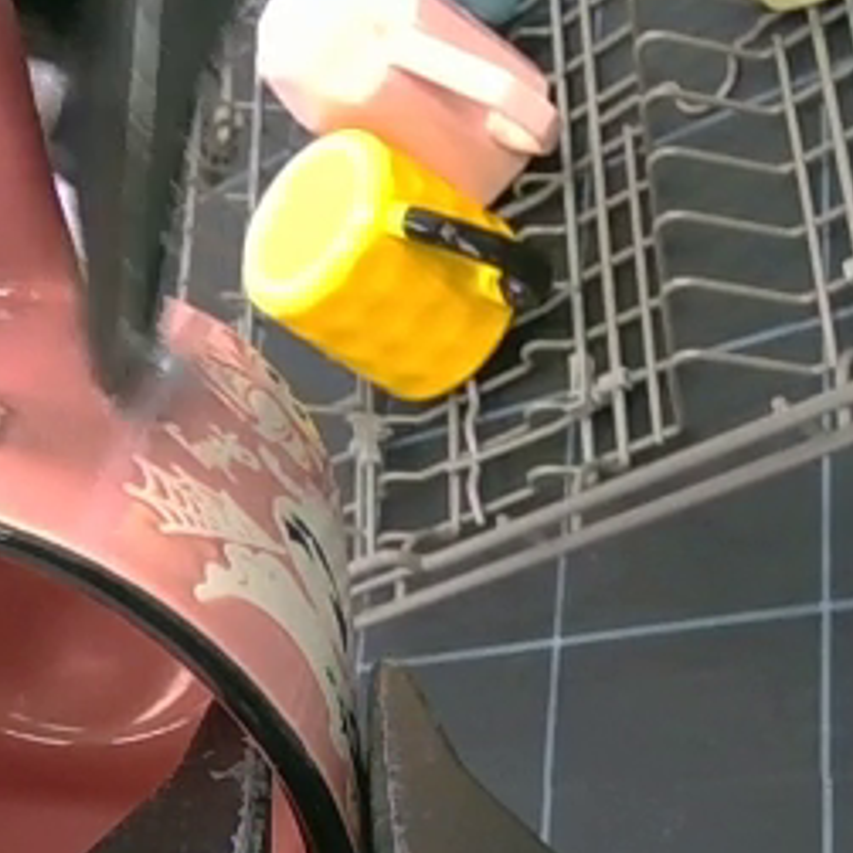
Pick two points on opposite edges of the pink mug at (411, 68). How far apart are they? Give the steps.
Physical span ≈ 6.0 cm
Endpoints: (366, 131), (457, 7)
Span in pixels = sqrt((457 - 366)^2 + (131 - 7)^2) = 154 px
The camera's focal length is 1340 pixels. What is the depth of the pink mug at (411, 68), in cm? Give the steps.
Distance from the camera = focal length * physical span / span in pixels = 1340 * 6.0 / 154 = 52.2 cm
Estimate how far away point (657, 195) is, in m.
0.527
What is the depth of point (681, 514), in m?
0.474
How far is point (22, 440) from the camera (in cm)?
11.7
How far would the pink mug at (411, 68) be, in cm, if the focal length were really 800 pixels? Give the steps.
Distance from the camera = focal length * physical span / span in pixels = 800 * 6.0 / 154 = 31.2 cm
